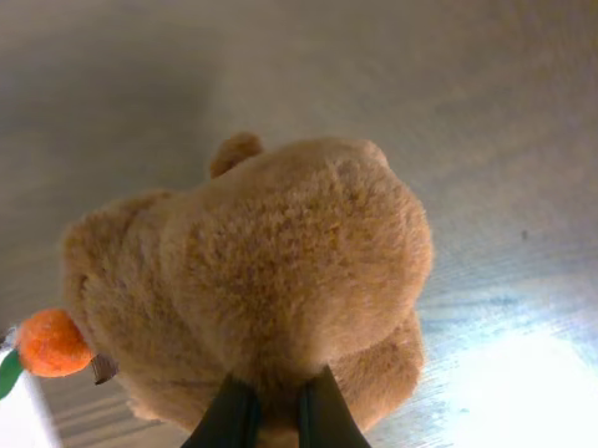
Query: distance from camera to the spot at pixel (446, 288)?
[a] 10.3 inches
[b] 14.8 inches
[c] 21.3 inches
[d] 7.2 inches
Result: [a]
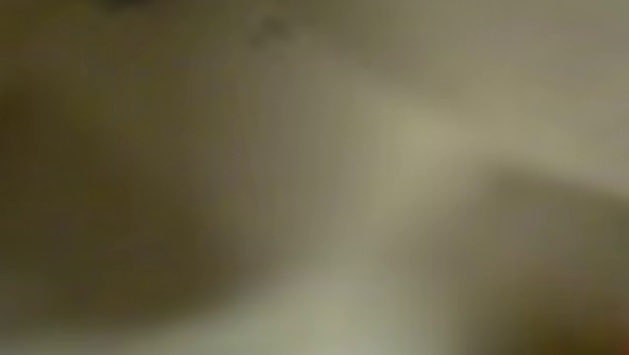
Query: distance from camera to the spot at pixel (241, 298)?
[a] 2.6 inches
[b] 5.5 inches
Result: [b]
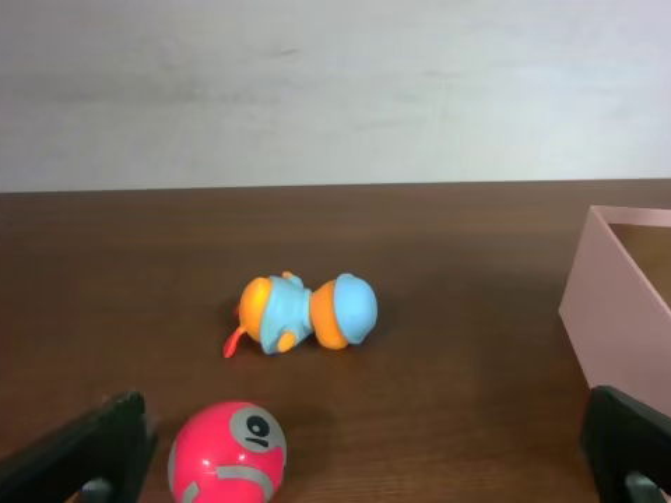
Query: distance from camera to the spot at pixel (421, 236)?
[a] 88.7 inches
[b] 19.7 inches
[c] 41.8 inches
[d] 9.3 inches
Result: [b]
